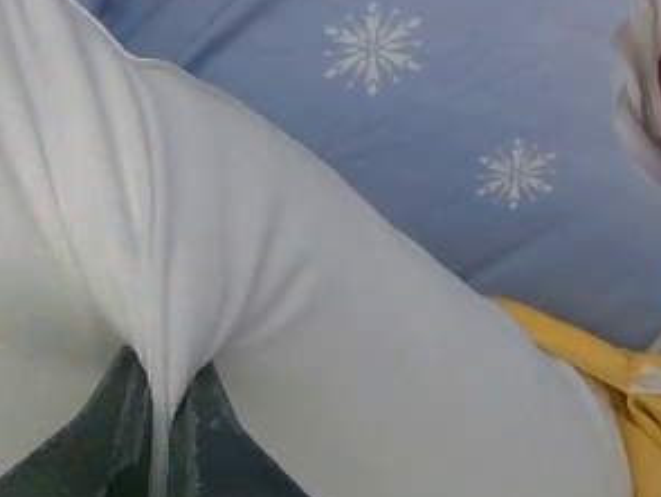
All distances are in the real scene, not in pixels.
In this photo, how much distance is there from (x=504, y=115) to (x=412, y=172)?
0.156 feet

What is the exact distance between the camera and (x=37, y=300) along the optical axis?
0.494 feet

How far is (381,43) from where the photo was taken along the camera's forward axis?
15.80 inches

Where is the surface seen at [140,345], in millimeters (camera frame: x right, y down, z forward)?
(-31, 16, 142)

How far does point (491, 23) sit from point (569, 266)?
12.3 centimetres

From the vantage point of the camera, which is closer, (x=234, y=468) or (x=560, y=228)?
(x=234, y=468)

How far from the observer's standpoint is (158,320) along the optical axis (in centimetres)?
14.3

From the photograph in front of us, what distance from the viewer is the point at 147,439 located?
101 millimetres

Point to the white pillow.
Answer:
[327, 304]

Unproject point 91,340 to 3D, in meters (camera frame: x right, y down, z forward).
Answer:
(-0.042, 0.016, 0.152)

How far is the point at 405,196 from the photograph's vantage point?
0.422 meters

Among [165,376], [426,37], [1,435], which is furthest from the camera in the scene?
[426,37]

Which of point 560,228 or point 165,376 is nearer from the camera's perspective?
point 165,376

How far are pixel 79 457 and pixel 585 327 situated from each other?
0.401m

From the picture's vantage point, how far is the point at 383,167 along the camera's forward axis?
16.37 inches

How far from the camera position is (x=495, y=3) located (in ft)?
1.325

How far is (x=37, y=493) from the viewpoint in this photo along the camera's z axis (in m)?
0.083
